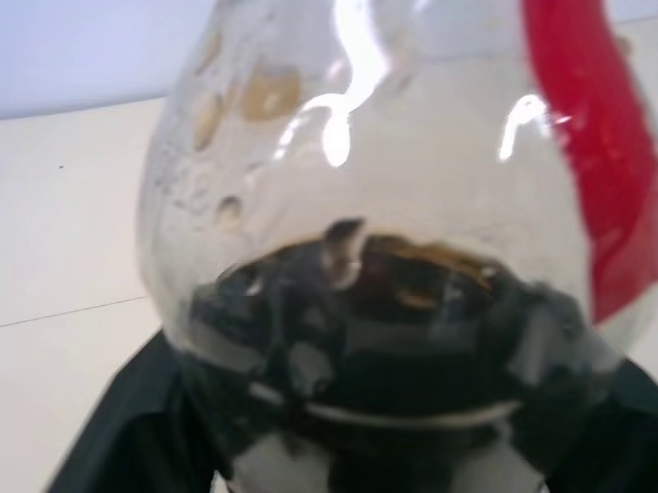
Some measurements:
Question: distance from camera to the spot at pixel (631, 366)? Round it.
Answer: 8 centimetres

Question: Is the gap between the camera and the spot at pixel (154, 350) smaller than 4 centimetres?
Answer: nope

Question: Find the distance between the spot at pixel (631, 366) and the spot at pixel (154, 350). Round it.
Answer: 9 centimetres

